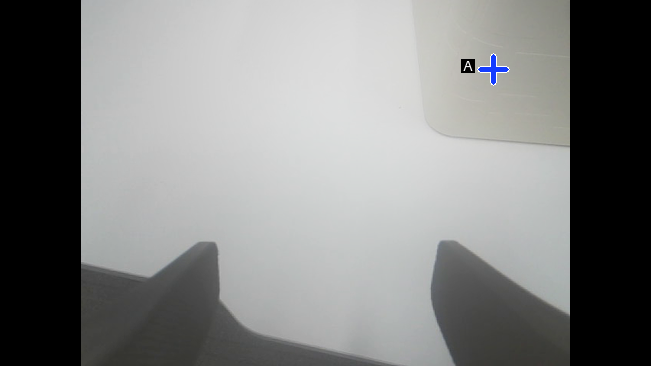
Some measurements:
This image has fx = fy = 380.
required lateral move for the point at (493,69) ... right
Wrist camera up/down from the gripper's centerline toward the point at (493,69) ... up
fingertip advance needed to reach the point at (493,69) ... 23.2 cm
